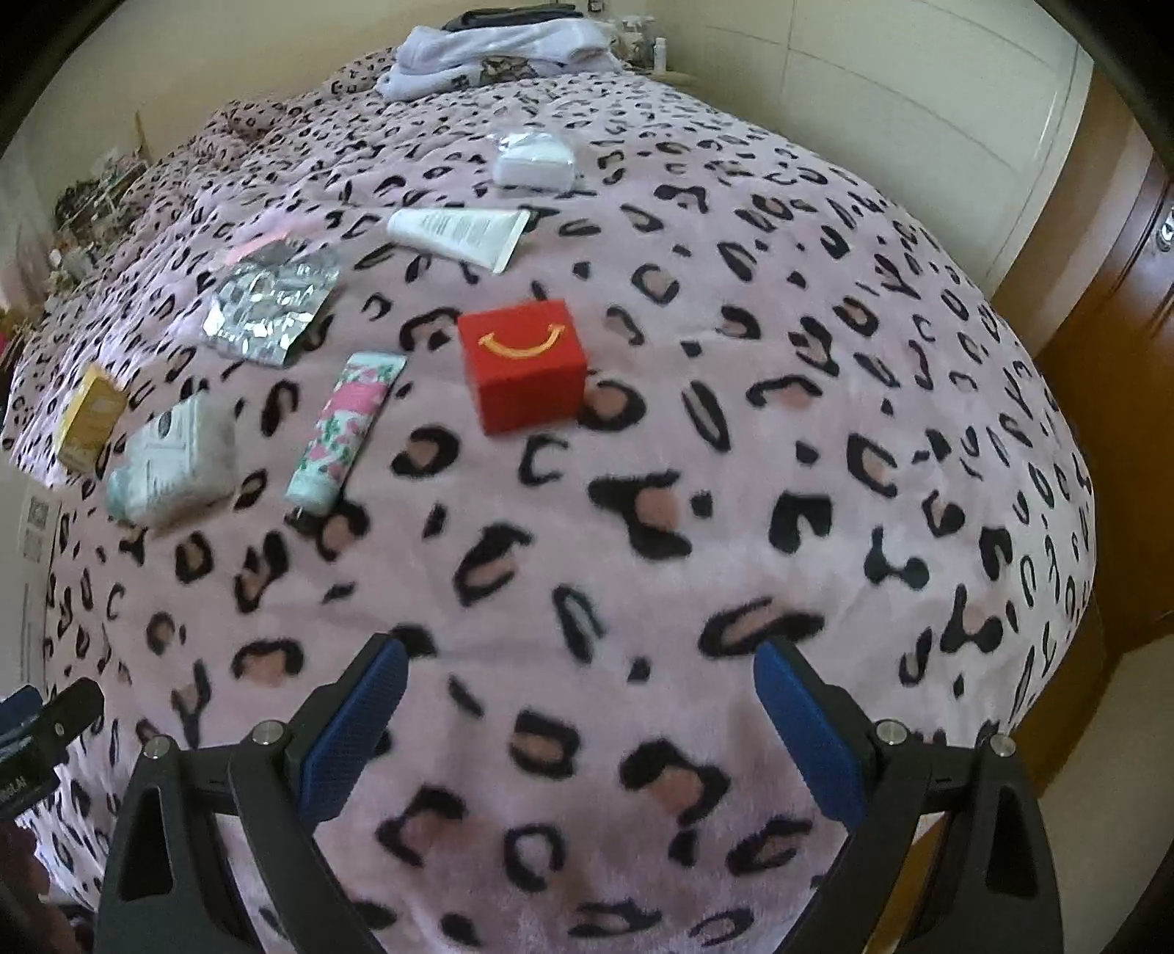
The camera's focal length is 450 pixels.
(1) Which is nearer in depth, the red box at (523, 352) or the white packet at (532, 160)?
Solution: the red box
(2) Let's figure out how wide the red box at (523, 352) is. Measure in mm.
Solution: 51 millimetres
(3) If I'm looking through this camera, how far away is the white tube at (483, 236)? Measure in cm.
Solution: 23.9 centimetres
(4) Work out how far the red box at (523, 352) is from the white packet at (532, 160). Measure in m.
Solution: 0.208 metres
